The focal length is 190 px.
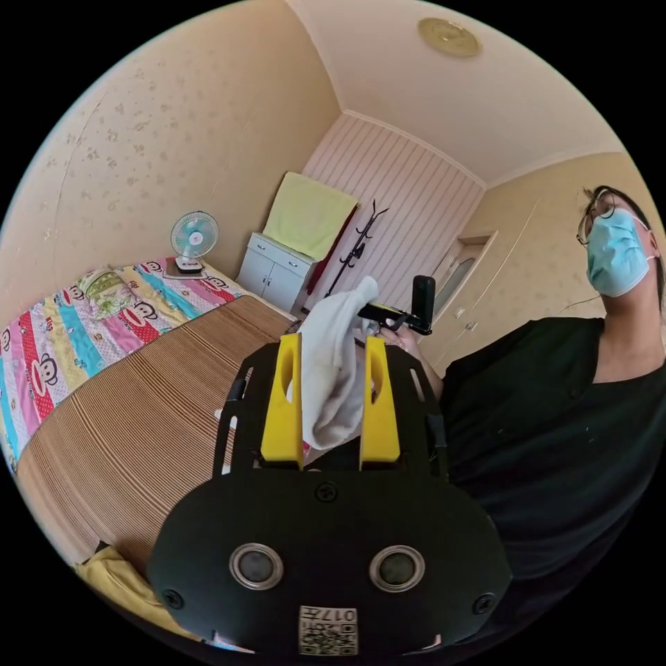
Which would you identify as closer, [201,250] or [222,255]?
[201,250]

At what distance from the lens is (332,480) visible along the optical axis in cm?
4.9

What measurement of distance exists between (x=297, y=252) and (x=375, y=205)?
128.8 centimetres

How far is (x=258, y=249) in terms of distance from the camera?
7.268 feet

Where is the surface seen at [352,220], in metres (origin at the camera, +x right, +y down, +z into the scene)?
(0.211, -1.558, 2.294)

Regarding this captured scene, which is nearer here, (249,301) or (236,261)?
(249,301)

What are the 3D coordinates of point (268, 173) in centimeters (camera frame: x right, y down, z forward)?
(-78.5, -191.1, 168.8)

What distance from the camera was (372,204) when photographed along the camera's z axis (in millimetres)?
2297

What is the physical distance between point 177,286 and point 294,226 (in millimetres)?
1651

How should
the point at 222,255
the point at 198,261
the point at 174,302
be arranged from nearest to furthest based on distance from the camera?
the point at 174,302 → the point at 198,261 → the point at 222,255

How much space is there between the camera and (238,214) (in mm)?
1735

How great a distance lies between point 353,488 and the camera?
0.047 m

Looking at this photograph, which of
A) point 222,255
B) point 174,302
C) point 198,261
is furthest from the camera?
point 222,255

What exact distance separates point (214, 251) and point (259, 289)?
80.4cm

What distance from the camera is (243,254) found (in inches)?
89.48

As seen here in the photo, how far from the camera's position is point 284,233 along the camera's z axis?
2.240m

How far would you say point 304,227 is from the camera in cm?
218.1

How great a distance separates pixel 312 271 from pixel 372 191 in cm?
143.5

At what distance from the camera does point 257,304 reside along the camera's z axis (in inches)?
54.64

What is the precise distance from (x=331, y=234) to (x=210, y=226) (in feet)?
4.728

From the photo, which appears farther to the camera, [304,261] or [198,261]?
[304,261]

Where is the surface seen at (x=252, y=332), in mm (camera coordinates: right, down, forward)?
(-516, -42, 1137)

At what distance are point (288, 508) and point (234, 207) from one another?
2.377m
